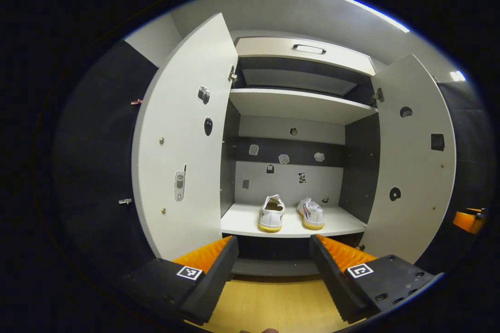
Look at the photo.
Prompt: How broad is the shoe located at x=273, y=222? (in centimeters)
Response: I'd say 6.4 cm.

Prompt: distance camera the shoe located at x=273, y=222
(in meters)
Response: It's 0.387 m away.

